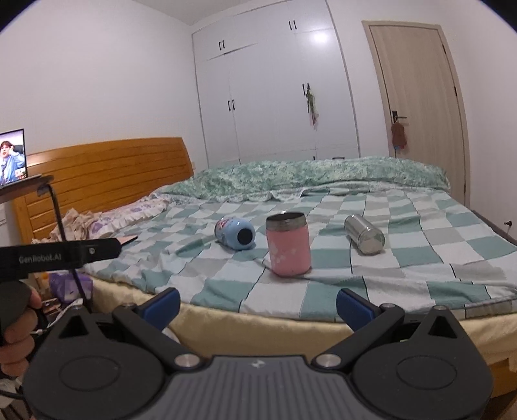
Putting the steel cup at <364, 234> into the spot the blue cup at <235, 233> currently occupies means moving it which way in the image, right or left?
left
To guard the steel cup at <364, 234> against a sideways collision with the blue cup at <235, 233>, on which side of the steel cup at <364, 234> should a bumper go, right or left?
left
